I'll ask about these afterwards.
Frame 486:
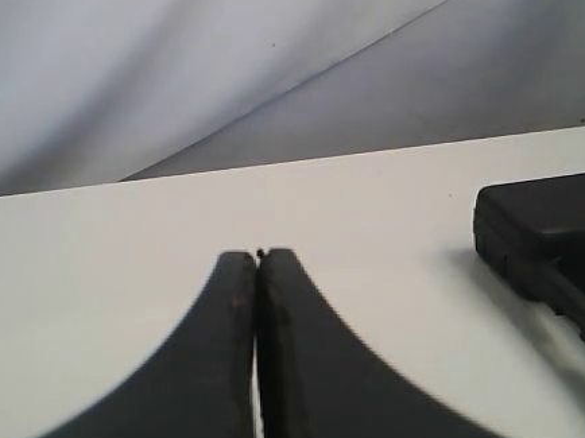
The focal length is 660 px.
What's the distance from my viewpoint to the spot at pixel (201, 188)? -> Roughly 26.7 in
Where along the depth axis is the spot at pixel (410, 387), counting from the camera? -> Roughly 3.1 in
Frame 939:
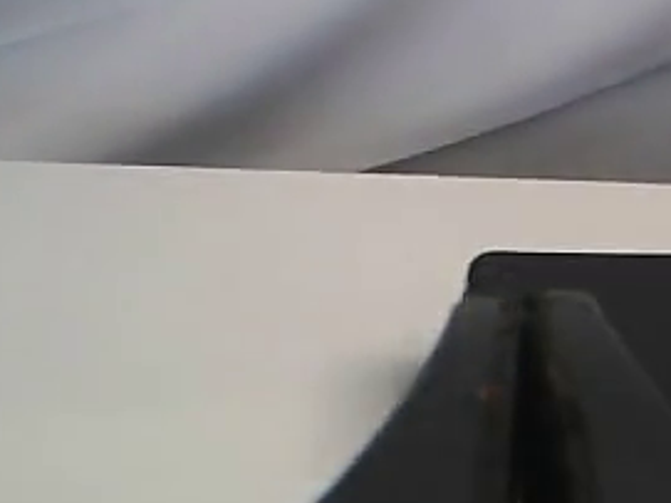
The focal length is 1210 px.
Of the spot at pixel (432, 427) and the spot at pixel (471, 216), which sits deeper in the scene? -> The spot at pixel (471, 216)
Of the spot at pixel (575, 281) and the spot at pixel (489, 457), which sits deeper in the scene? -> The spot at pixel (575, 281)
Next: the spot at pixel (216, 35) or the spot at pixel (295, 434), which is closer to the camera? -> The spot at pixel (295, 434)
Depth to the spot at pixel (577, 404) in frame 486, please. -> Roughly 16.0 in
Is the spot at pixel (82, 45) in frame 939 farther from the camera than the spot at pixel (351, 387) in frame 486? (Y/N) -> Y
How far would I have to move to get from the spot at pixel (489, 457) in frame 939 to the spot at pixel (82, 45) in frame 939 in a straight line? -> Roughly 33.3 in
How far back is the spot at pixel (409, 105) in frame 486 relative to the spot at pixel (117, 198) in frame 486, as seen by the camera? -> Roughly 13.4 in
